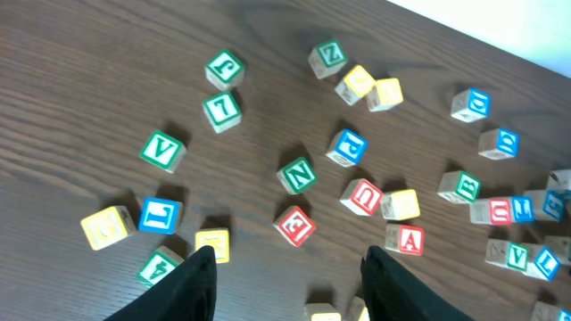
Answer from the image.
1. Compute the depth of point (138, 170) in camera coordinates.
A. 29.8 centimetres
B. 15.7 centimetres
A.
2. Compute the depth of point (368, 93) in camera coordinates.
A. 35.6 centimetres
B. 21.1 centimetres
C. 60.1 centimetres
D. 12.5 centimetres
A.
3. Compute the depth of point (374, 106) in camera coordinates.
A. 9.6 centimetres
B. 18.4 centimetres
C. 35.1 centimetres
C.
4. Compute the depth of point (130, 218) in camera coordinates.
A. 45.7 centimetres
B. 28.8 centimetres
B.
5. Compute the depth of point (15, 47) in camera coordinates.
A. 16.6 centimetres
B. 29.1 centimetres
B.
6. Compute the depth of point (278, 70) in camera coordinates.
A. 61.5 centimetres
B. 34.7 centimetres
B.
